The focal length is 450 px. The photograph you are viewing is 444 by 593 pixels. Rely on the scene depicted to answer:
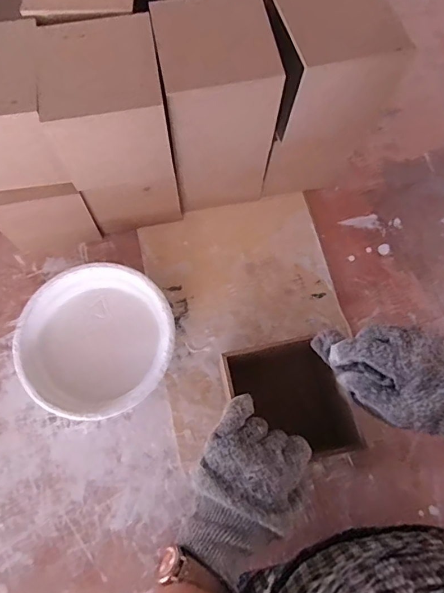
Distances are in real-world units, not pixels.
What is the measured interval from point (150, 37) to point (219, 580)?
1.505ft

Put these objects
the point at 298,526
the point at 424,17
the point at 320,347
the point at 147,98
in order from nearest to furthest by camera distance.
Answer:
the point at 147,98 → the point at 320,347 → the point at 298,526 → the point at 424,17

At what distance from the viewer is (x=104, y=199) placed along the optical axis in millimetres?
521

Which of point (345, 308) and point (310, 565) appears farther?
point (345, 308)

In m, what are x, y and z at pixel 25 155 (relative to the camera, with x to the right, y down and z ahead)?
(-0.189, -0.135, 0.420)

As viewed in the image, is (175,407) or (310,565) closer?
(310,565)

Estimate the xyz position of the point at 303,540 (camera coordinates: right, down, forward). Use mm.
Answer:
(85, 256, 475)

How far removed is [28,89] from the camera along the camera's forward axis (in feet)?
1.288

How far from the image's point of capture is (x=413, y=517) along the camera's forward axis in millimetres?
485

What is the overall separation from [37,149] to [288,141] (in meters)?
0.266

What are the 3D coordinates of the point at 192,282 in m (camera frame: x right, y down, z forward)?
(-0.038, -0.018, 0.567)

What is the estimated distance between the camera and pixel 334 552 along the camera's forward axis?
392 millimetres

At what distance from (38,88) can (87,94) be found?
46mm

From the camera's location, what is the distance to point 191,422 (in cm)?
50.7

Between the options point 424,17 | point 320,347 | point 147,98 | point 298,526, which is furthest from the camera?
point 424,17

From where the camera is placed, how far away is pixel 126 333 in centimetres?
52.8

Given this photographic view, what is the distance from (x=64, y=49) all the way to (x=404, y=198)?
0.462 metres

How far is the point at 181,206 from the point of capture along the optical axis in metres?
0.566

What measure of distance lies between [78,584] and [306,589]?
244mm

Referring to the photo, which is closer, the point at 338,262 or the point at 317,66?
the point at 317,66

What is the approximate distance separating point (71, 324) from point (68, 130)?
0.724 ft

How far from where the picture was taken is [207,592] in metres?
0.333

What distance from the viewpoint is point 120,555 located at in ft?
1.535
